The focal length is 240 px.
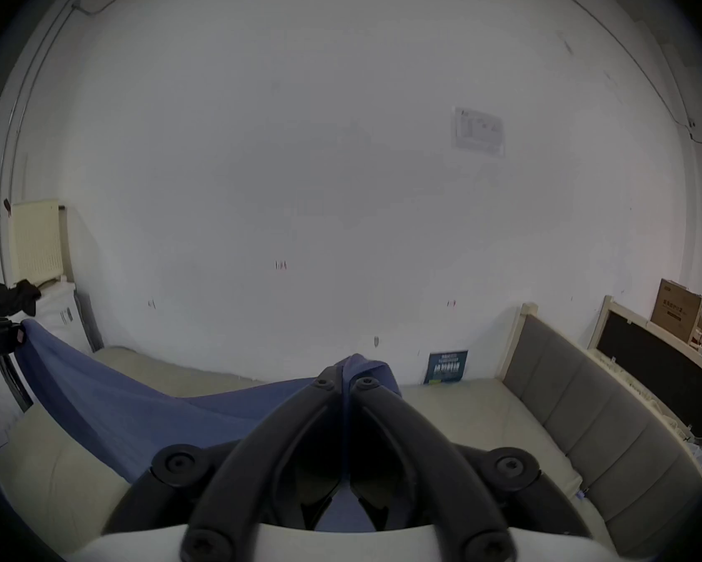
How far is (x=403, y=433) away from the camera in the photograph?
0.062 metres

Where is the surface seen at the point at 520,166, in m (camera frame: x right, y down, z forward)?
(0.645, -0.424, 0.672)

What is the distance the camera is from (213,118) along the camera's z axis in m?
0.604

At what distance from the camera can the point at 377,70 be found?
57.7 centimetres

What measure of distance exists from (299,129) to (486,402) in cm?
115.0

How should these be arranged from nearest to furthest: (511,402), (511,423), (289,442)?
(289,442) → (511,423) → (511,402)

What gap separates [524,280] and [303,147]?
971mm

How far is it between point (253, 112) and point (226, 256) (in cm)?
50.5

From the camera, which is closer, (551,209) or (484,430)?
(484,430)

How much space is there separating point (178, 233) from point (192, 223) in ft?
0.267

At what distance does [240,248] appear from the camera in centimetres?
74.1

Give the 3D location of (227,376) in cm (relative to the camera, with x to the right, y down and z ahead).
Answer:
(-50.9, 40.0, 84.8)

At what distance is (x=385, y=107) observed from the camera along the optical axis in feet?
2.036

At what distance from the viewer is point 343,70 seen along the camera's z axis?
22.70 inches

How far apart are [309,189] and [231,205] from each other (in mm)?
275

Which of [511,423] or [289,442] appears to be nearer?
[289,442]

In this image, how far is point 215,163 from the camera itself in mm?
655

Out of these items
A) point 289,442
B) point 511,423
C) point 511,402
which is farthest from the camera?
point 511,402

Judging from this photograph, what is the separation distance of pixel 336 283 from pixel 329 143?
1.499 feet

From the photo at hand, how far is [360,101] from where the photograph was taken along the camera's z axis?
614 mm

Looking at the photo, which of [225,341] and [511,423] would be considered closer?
[511,423]

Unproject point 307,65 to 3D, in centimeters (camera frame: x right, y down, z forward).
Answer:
(-14.8, -72.6, 56.4)

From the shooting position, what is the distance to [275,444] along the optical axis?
0.056 metres
